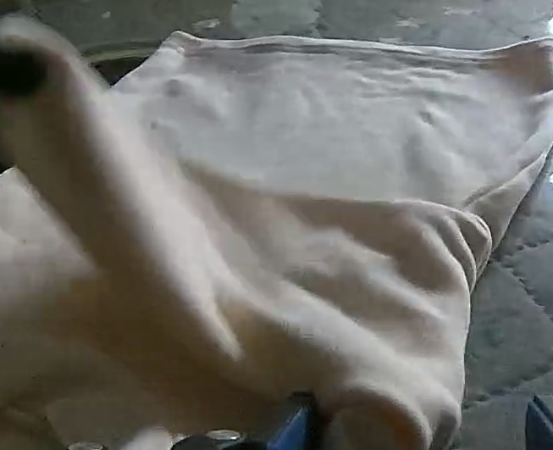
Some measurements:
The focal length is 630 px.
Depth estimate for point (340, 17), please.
19.6 inches.
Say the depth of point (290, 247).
7.9 inches.
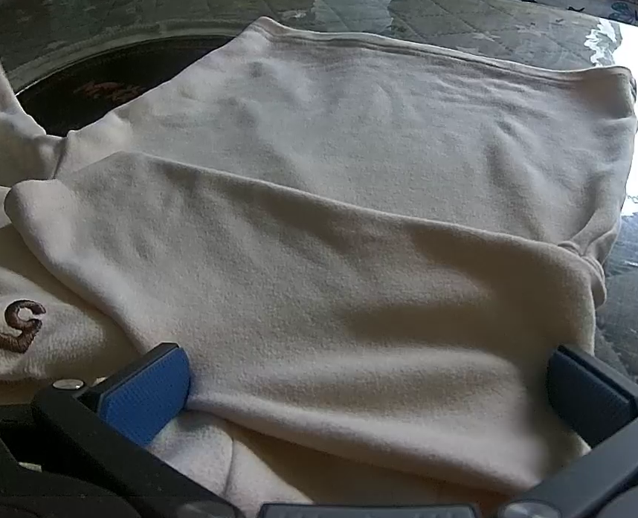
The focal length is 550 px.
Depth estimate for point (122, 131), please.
11.5 inches.
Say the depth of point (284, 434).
5.5 inches.
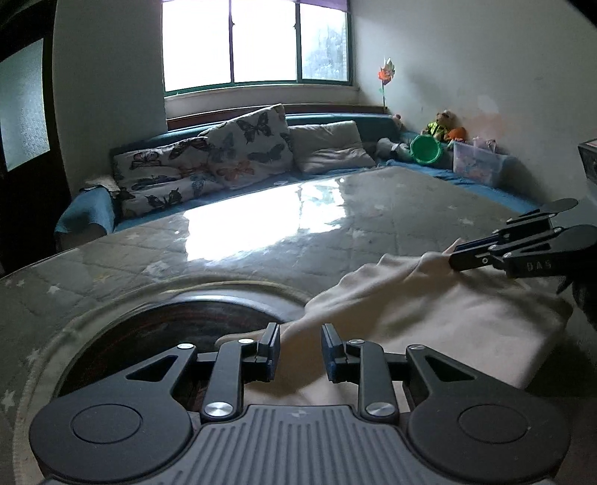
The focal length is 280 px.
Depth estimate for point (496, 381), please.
2.4 inches.
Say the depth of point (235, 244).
13.2 inches.
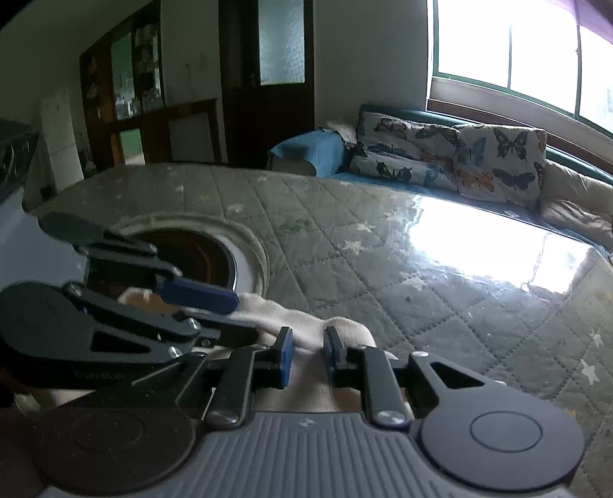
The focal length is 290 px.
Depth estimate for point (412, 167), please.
55.6 inches.
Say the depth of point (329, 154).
54.5 inches.
